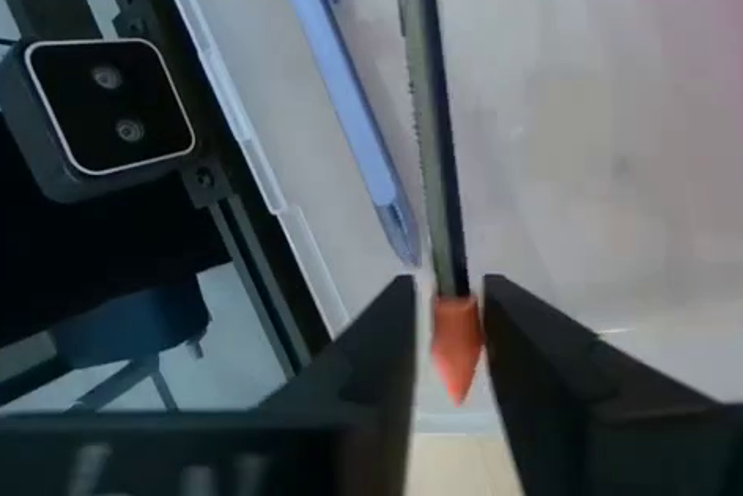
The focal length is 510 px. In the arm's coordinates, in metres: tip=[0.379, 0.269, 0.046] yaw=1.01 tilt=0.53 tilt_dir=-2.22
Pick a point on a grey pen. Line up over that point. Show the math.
Grey pen: pixel (425, 118)
Spot straight below the gripper: (527, 236)
Error right in the picture ~ 0.000 m
Error up in the picture ~ 0.040 m
Picture right, in the arm's axes = (cos(yaw), sin(yaw)) = (cos(1.01), sin(1.01)) = (0.532, 0.847)
Picture up, in the arm's axes = (-sin(yaw), cos(yaw)) = (-0.847, 0.532)
Move = error right * picture right + error up * picture up = 0.000 * (0.532, 0.847) + 0.040 * (-0.847, 0.532) = (-0.034, 0.021) m
Target = tip + move = (0.379, 0.269) + (-0.034, 0.021) = (0.345, 0.290) m
Length of the move = sqrt((-0.034)**2 + 0.021**2) = 0.040 m
Already lined up (within 0.02 m)? 0.040 >= 0.02, so no
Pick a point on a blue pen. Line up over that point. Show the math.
Blue pen: pixel (339, 87)
Spot straight below the gripper: (527, 236)
Error right in the picture ~ -0.061 m
Error up in the picture ~ 0.040 m
Picture right, in the arm's axes = (cos(yaw), sin(yaw)) = (cos(1.01), sin(1.01)) = (0.532, 0.847)
Picture up, in the arm's axes = (-sin(yaw), cos(yaw)) = (-0.847, 0.532)
Move = error right * picture right + error up * picture up = -0.061 * (0.532, 0.847) + 0.040 * (-0.847, 0.532) = (-0.066, -0.030) m
Target = tip + move = (0.379, 0.269) + (-0.066, -0.030) = (0.313, 0.239) m
Length of the move = sqrt((-0.066)**2 + (-0.030)**2) = 0.072 m
Already lined up (within 0.02 m)? 0.072 >= 0.02, so no
